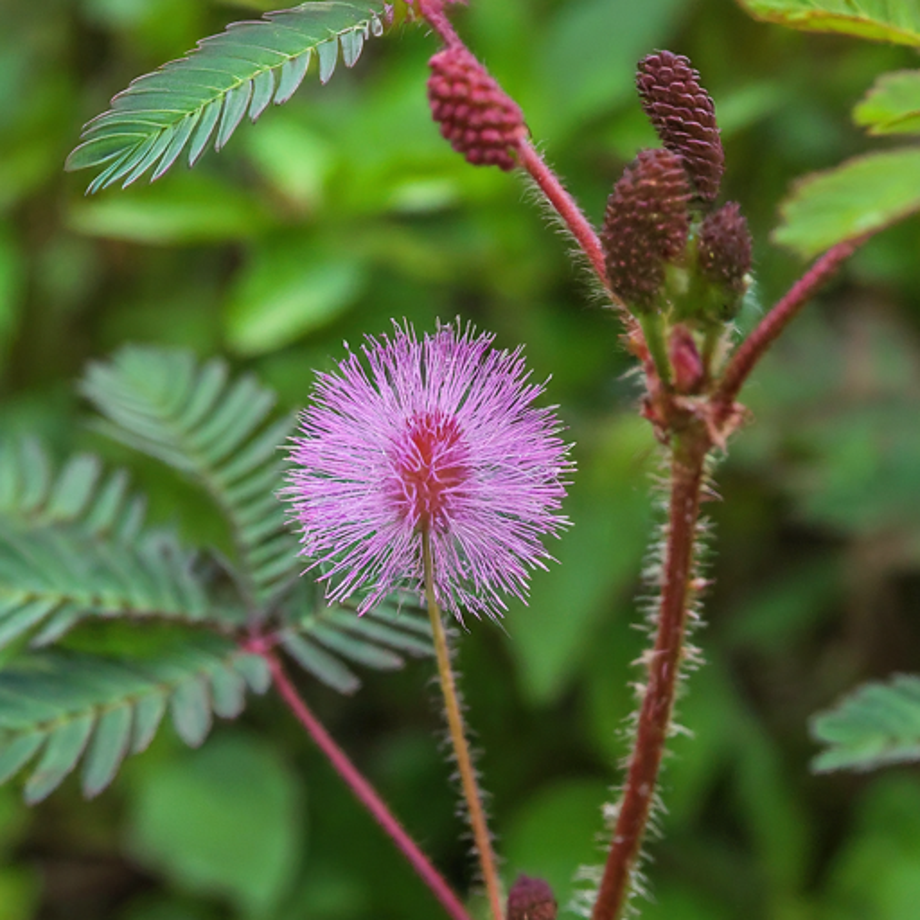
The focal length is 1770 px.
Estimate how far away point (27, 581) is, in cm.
15.2
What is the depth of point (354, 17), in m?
0.116
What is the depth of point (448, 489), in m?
0.130
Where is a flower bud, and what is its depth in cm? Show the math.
Pixel: (645, 227)
Edge pixels: (631, 308), (660, 150)
Size in pixels = √((660 - 631)² + (308 - 150)²) = 161 px
Real size ≈ 1.0 cm
Distance = focal length · real size / size in pixels = 1770 · 1.0 / 161 = 11.0 cm
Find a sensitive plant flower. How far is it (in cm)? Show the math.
Pixel: (428, 471)
Edge pixels: (421, 590), (442, 327)
Size in pixels = √((442 - 421)² + (590 - 327)²) = 264 px
Real size ≈ 1.9 cm
Distance = focal length · real size / size in pixels = 1770 · 1.9 / 264 = 12.7 cm
